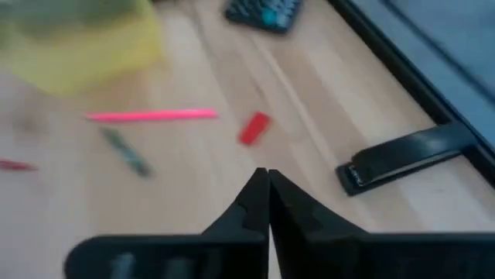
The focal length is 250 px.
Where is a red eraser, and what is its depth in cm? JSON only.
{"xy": [257, 126], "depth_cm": 34.2}
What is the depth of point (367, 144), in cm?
32.8
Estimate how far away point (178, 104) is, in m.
0.363
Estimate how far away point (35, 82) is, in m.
0.331
